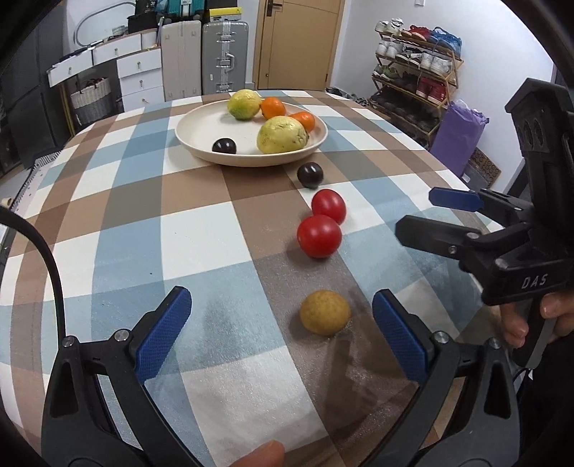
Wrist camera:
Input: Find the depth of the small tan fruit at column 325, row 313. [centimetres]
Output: The small tan fruit at column 325, row 313 sits about 12.1cm away.
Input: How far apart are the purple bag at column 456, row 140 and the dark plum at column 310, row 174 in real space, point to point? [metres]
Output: Just about 1.545m.
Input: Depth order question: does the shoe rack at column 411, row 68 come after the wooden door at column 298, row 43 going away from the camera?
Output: No.
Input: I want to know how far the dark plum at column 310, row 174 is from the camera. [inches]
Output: Looks like 9.0in.
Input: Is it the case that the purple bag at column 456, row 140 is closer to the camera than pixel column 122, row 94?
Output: Yes.
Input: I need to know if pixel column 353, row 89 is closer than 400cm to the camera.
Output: Yes.
